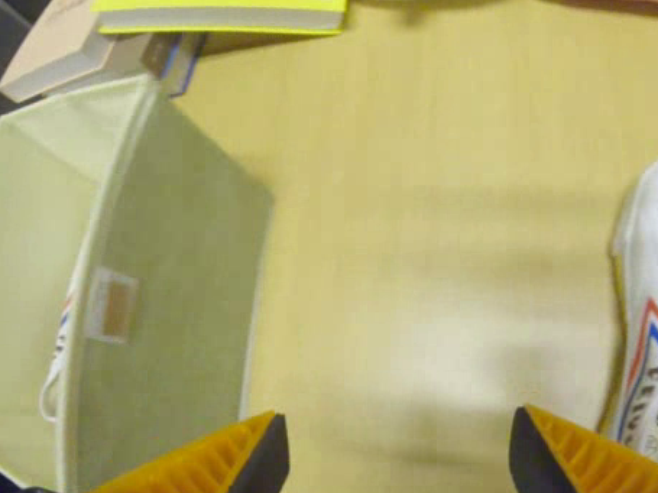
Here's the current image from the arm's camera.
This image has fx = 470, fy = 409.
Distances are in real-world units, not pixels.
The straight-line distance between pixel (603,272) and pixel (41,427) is forty-seven centimetres.
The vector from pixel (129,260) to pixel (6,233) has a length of nineteen centimetres.
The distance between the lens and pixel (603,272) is twenty-six centimetres.
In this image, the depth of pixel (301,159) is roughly thirty-eight centimetres.
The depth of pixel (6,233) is thirty-one centimetres.
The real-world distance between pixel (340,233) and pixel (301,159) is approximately nine centimetres.
